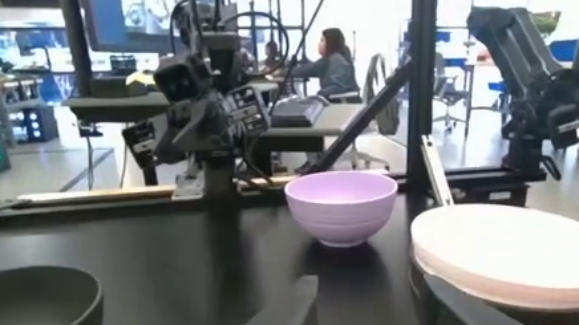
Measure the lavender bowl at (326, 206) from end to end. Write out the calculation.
Physical size ≈ 12.9 cm
Edge pixels: (290, 209), (392, 209)
Size in pixels = 392 - 290 = 102 px
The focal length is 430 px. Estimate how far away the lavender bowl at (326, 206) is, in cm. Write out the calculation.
Depth = focal length × physical size / size in pixels = 430 × 12.9 / 102 = 54.4 cm
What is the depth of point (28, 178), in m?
4.423
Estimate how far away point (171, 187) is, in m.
0.843
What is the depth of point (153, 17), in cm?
127.4
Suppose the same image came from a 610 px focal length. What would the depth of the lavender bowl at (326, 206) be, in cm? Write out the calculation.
Depth = focal length × physical size / size in pixels = 610 × 12.9 / 102 = 77.1 cm
